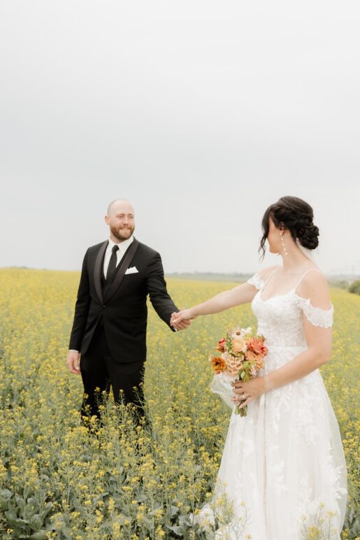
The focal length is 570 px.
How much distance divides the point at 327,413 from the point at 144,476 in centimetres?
149

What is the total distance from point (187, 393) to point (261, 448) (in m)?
3.58

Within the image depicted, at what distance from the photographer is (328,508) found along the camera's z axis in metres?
3.85

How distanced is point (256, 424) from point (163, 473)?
4.19ft

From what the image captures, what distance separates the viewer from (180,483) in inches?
181

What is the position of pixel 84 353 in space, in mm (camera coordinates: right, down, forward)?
(-999, 874, 6071)

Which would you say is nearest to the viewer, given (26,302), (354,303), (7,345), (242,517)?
(242,517)

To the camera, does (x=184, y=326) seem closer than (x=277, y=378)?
No

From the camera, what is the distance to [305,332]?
3680 mm

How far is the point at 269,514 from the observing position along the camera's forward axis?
150 inches

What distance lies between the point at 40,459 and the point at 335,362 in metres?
4.59

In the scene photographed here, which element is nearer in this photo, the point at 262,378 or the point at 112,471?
the point at 262,378

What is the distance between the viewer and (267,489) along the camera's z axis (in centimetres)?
385

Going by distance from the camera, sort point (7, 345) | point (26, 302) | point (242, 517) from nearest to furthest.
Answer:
point (242, 517) < point (7, 345) < point (26, 302)

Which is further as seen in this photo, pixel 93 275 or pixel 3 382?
pixel 3 382

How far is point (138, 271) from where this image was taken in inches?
231

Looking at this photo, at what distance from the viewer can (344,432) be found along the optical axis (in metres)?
6.26

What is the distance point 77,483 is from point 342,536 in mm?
1975

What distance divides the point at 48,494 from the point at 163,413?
1699mm

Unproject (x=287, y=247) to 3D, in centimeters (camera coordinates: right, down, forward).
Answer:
(70, -14, 372)

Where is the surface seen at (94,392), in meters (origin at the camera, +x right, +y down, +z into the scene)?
(-0.92, 1.32, 6.29)

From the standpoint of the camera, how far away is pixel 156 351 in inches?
347

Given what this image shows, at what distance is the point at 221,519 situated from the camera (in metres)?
3.65
